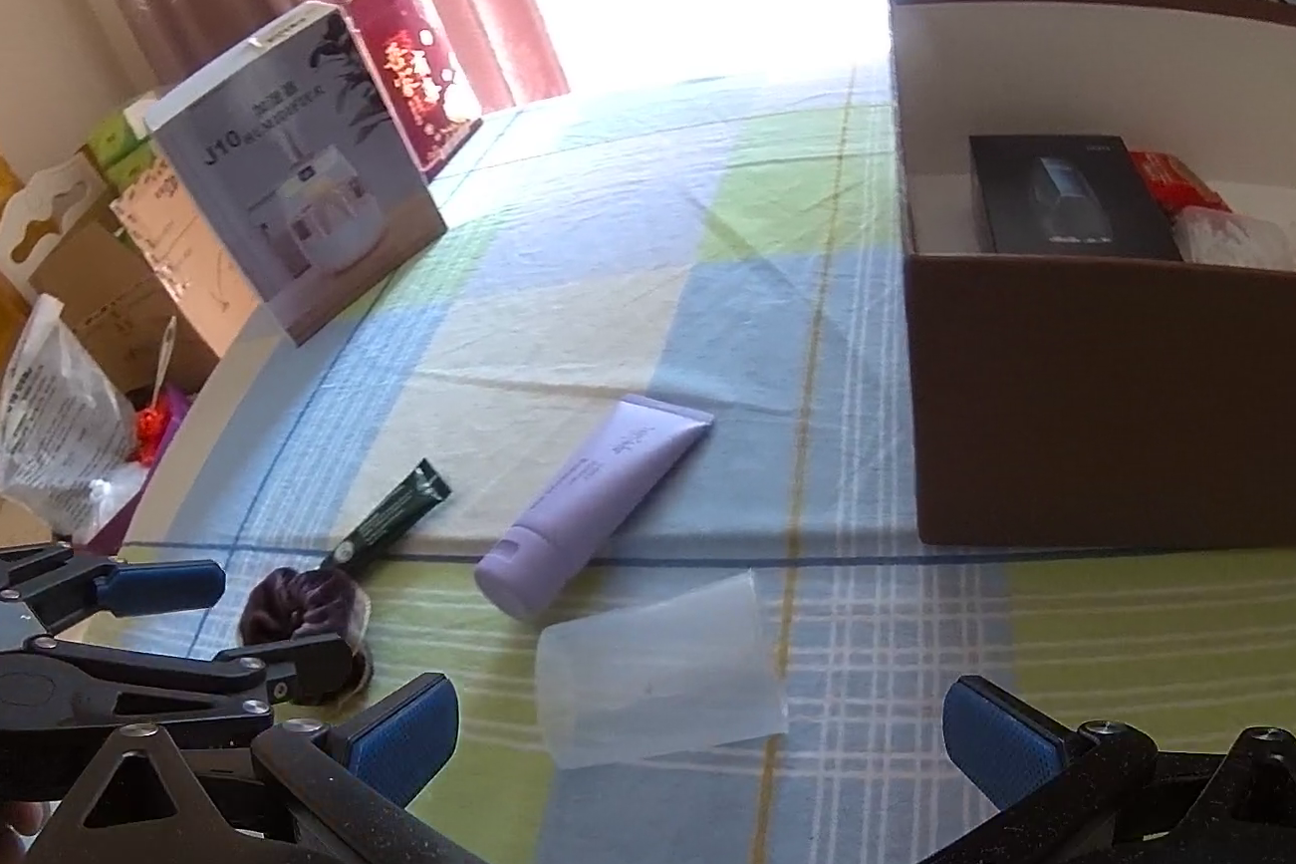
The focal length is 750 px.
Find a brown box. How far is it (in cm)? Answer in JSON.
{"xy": [1088, 400], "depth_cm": 17.4}
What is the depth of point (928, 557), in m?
0.248
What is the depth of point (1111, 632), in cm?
21.3
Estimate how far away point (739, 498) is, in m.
0.280
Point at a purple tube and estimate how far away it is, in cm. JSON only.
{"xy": [645, 435], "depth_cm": 29.5}
